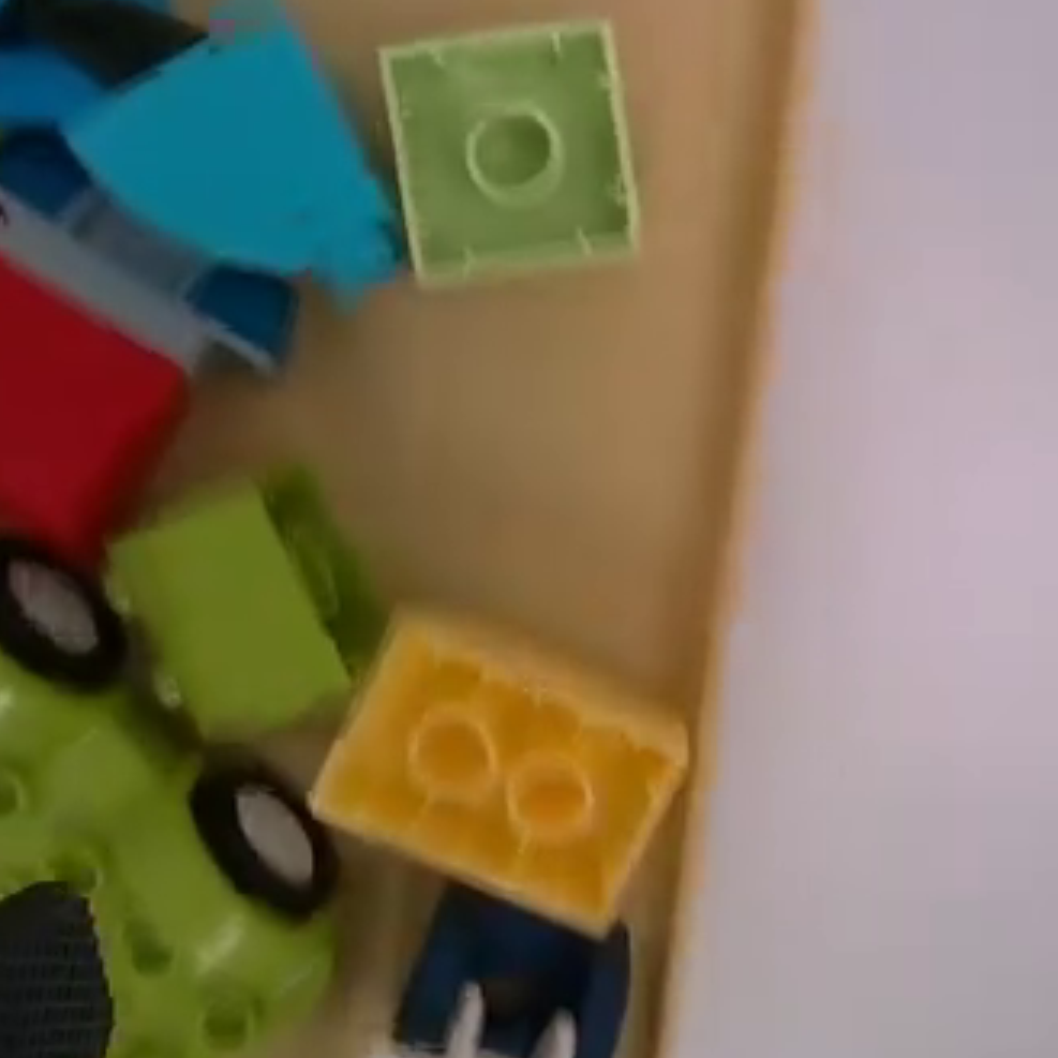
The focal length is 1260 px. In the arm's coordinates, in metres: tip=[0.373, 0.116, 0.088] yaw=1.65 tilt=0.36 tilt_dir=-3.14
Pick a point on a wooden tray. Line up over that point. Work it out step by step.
Wooden tray: at (754, 307)
Spot straight below the gripper: (684, 637)
Gap right in the picture ≈ 0.012 m
Gap up in the picture ≈ 0.054 m
Picture right, in the arm's axes = (cos(yaw), sin(yaw)) = (cos(1.65), sin(1.65)) = (-0.079, 0.997)
Picture up, in the arm's axes = (-sin(yaw), cos(yaw)) = (-0.997, -0.079)
Move = gap right × picture right + gap up × picture up = 0.012 × (-0.079, 0.997) + 0.054 × (-0.997, -0.079) = (-0.055, 0.008) m
New position = tip + move = (0.373, 0.116) + (-0.055, 0.008) = (0.318, 0.124) m
Distance to move = √((-0.055)² + 0.008²) = 0.056 m
Lined up to begin with (within 0.02 m)? 0.056 ≥ 0.02, so no
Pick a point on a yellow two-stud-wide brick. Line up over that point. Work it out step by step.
Yellow two-stud-wide brick: at (503, 770)
Spot straight below the gripper: (684, 637)
Gap right in the picture ≈ -0.027 m
Gap up in the picture ≈ -0.016 m
Picture right, in the arm's axes = (cos(yaw), sin(yaw)) = (cos(1.65), sin(1.65)) = (-0.079, 0.997)
Picture up, in the arm's axes = (-sin(yaw), cos(yaw)) = (-0.997, -0.079)
Move = gap right × picture right + gap up × picture up = -0.027 × (-0.079, 0.997) + (-0.016) × (-0.997, -0.079) = (0.018, -0.026) m
New position = tip + move = (0.373, 0.116) + (0.018, -0.026) = (0.391, 0.090) m
Distance to move = √(0.018² + (-0.026)²) = 0.032 m
Lined up to begin with (within 0.02 m)? 0.032 ≥ 0.02, so no
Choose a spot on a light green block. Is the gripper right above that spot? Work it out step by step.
Light green block: at (516, 155)
Spot straight below the gripper: (684, 637)
Gap right in the picture ≈ -0.023 m
Gap up in the picture ≈ 0.074 m
Picture right, in the arm's axes = (cos(yaw), sin(yaw)) = (cos(1.65), sin(1.65)) = (-0.079, 0.997)
Picture up, in the arm's axes = (-sin(yaw), cos(yaw)) = (-0.997, -0.079)
Move = gap right × picture right + gap up × picture up = -0.023 × (-0.079, 0.997) + 0.074 × (-0.997, -0.079) = (-0.072, -0.029) m
New position = tip + move = (0.373, 0.116) + (-0.072, -0.029) = (0.301, 0.087) m
Distance to move = √((-0.072)² + (-0.029)²) = 0.078 m
Lined up (within 0.02 m)? 0.078 ≥ 0.02, so no
